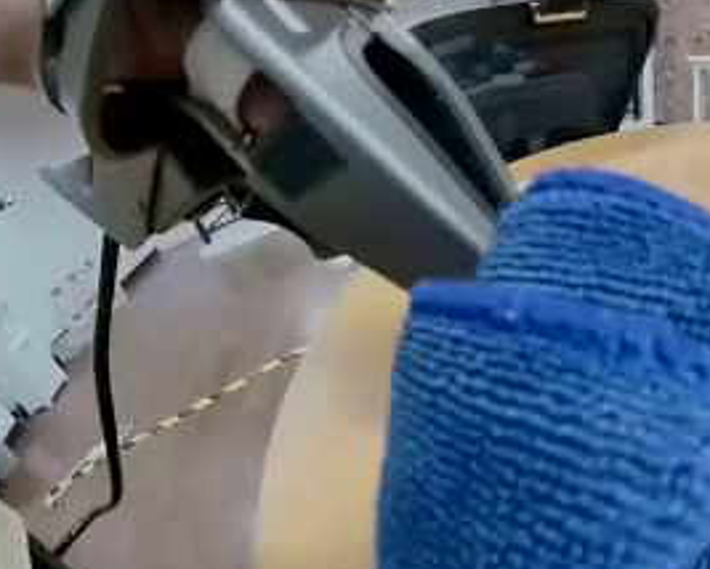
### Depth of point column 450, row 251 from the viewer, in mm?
About 89mm

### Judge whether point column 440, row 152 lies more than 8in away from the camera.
No

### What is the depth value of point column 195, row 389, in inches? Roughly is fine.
About 81in

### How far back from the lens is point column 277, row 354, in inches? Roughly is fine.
About 79in

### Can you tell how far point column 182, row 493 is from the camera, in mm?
About 1482mm

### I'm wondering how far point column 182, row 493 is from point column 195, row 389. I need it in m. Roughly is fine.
About 0.64m

